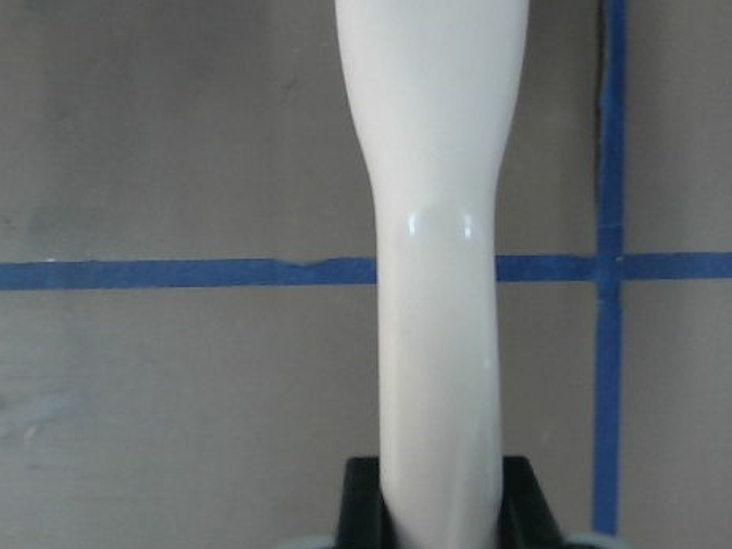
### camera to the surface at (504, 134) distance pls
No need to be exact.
Approx. 14 centimeters

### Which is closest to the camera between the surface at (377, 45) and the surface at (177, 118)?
The surface at (377, 45)

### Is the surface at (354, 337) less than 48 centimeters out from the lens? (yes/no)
Yes

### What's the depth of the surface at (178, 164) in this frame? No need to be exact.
Approx. 26 centimeters

